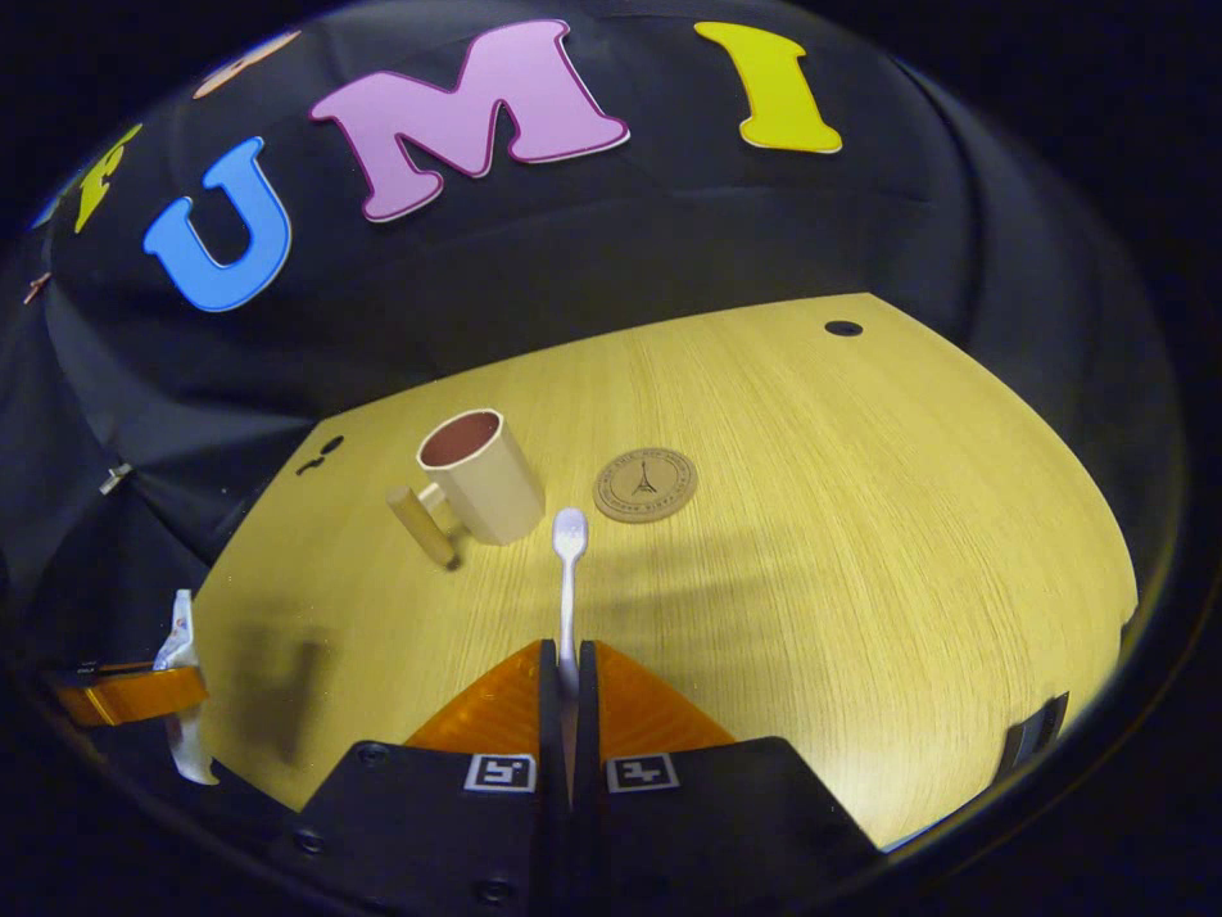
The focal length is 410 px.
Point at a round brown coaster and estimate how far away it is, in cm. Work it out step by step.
Location: (648, 478)
Edges: (596, 485), (696, 485)
Size in the image = 696 - 596 = 100 px
Real size ~ 8.5 cm
Distance from the camera = focal length * real size / size in the image = 410 * 8.5 / 100 = 34.9 cm
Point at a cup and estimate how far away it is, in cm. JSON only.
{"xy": [473, 459], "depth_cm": 28.1}
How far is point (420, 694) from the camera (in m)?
0.24
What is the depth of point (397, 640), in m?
0.29
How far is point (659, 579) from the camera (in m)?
0.26
